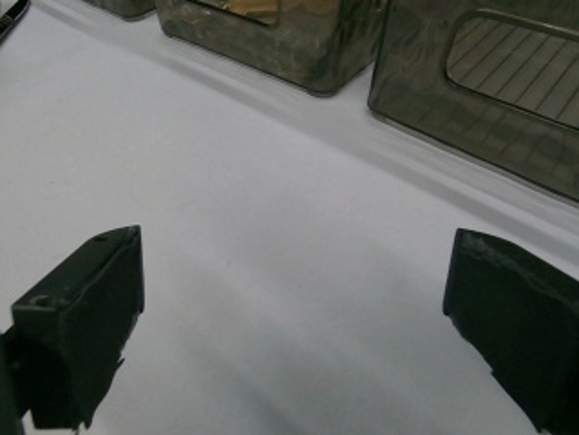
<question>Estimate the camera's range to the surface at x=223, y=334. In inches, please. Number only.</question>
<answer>5.3</answer>
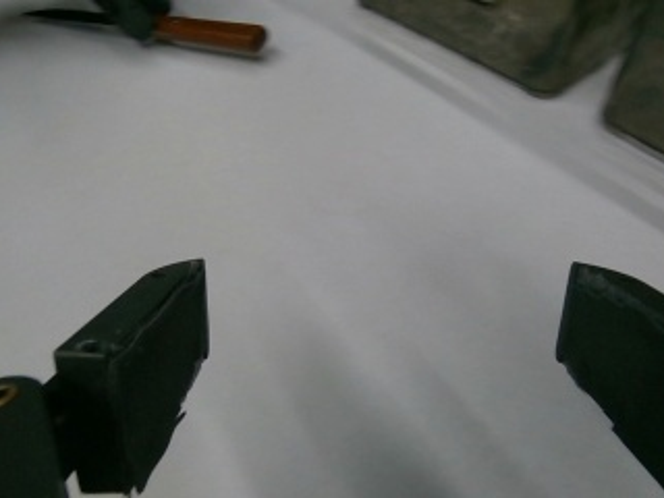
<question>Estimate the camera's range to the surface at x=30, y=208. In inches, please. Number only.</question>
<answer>8.4</answer>
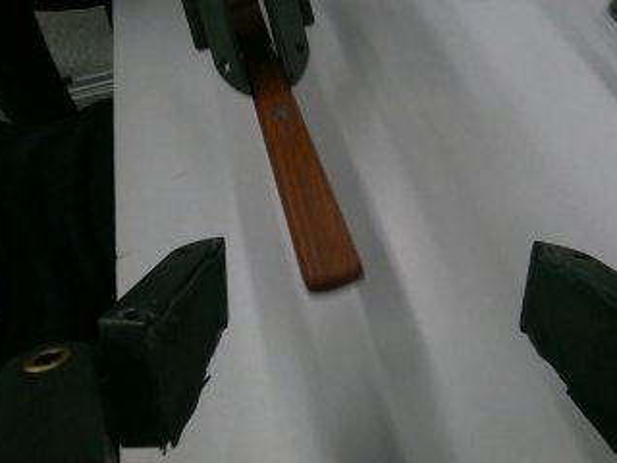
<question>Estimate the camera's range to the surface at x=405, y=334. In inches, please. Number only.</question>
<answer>5.8</answer>
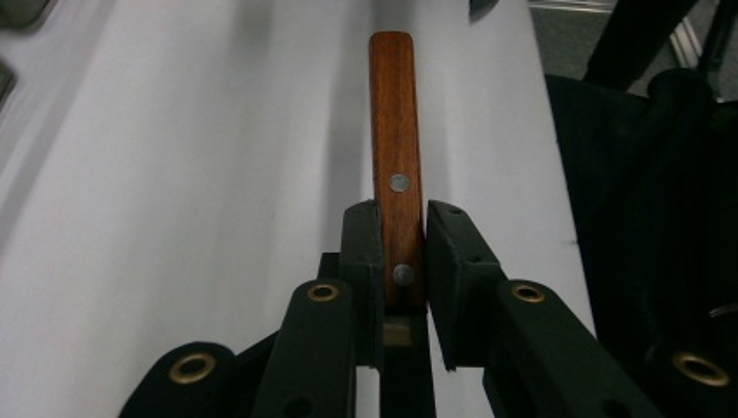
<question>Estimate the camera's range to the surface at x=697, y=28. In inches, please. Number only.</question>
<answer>39.6</answer>
